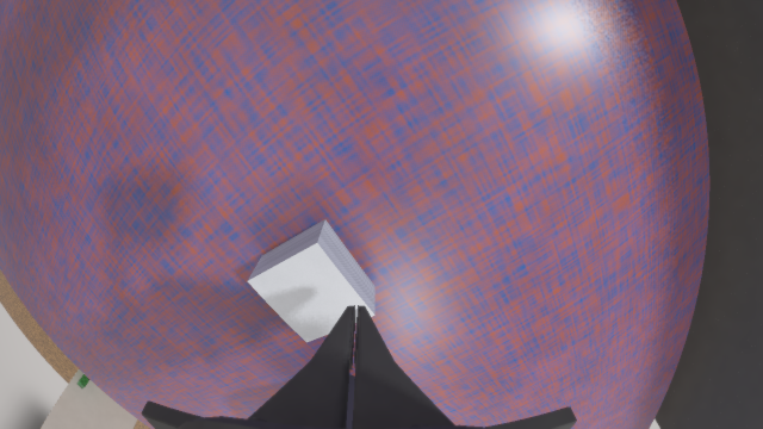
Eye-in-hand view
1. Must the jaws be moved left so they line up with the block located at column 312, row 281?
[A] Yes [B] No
[A] Yes
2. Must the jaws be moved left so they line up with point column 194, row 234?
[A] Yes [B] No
[A] Yes
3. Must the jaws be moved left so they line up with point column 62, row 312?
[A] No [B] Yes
[B] Yes
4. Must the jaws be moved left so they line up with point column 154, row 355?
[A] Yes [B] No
[A] Yes
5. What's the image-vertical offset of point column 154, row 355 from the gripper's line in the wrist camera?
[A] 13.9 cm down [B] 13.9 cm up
[A] 13.9 cm down
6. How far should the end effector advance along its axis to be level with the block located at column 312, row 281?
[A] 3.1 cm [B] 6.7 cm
[A] 3.1 cm
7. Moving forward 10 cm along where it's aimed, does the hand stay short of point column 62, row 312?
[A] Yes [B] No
[B] No
